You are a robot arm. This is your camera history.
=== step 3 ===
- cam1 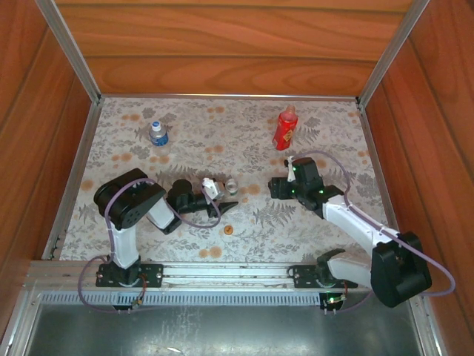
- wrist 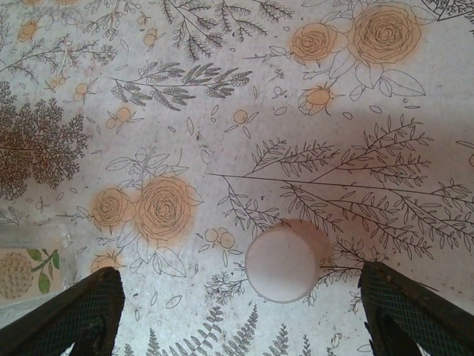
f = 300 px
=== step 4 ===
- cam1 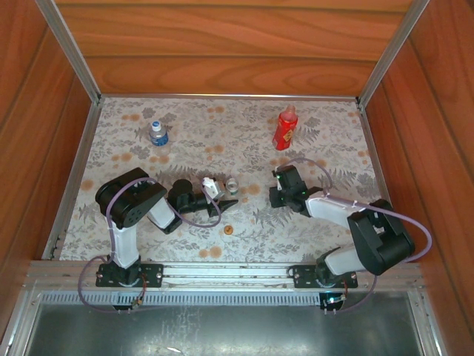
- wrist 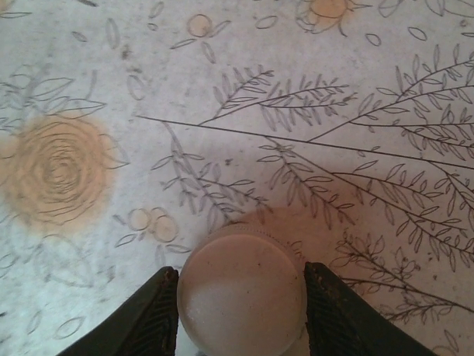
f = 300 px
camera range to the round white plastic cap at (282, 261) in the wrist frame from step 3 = 16 centimeters
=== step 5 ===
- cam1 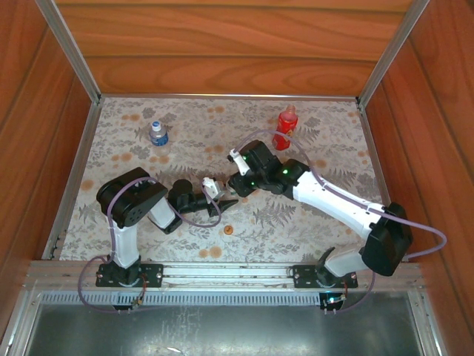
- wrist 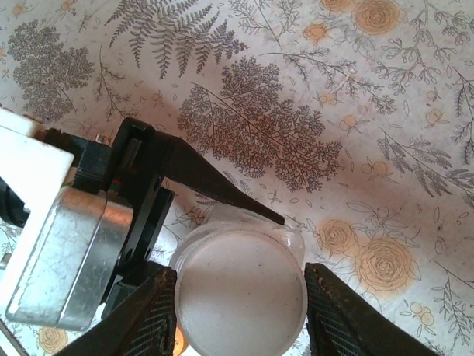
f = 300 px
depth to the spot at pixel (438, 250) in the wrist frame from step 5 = 23 centimeters
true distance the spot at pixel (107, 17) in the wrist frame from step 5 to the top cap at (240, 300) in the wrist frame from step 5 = 34 centimeters
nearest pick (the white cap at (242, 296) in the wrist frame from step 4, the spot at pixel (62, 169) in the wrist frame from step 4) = the white cap at (242, 296) in the wrist frame from step 4
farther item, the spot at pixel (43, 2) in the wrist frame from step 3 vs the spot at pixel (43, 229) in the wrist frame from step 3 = the spot at pixel (43, 2) in the wrist frame from step 3
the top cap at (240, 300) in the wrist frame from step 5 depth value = 10 centimeters
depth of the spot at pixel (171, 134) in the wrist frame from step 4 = 11 centimeters
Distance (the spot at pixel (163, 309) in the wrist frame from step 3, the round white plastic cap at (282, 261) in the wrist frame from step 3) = 8 centimeters
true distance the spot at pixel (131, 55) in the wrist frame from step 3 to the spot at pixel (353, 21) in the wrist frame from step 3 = 16 centimeters
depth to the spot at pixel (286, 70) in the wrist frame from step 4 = 11 centimeters
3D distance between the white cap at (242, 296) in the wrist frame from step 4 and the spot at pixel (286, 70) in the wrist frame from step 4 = 8 centimeters
